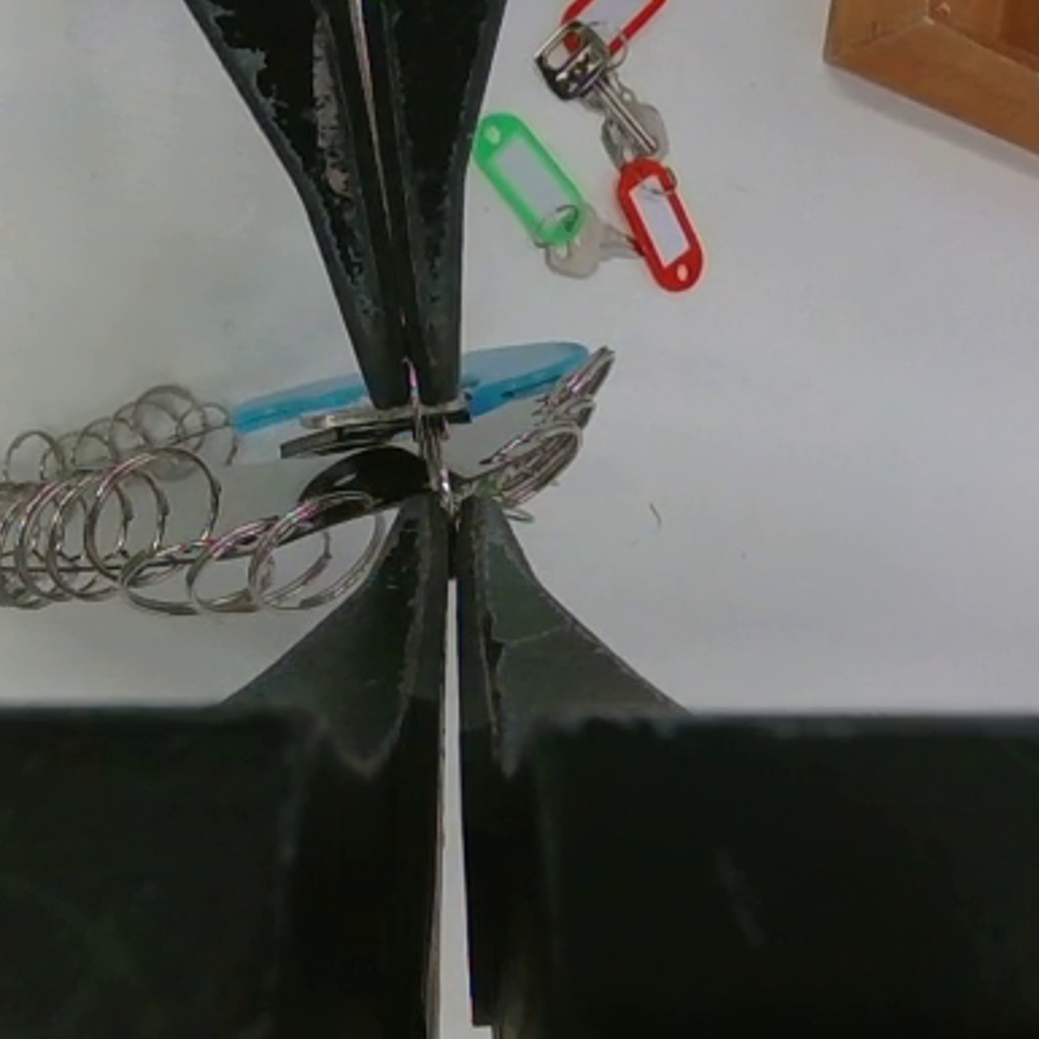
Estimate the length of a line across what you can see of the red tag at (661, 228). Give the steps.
Actual span ≈ 4.7 cm
Edges: (636, 160), (684, 289)
Apparent span = √((684 − 636)² + (289 − 160)²) = 138 px
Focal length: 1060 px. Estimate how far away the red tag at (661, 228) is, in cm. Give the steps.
Depth = focal length × actual span / apparent span = 1060 × 4.7 / 138 = 36.1 cm
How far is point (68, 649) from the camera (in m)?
0.28
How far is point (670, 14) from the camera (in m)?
0.37
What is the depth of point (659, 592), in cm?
36.5
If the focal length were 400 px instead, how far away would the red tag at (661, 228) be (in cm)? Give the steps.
Depth = focal length × actual span / apparent span = 400 × 4.7 / 138 = 13.6 cm
